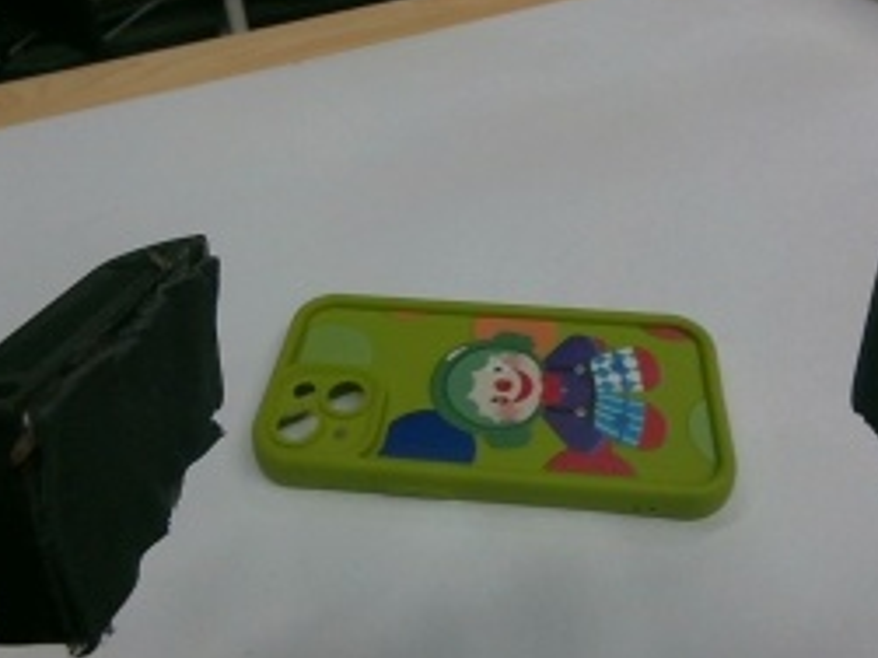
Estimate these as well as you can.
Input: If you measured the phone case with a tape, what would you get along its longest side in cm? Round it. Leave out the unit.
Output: 15
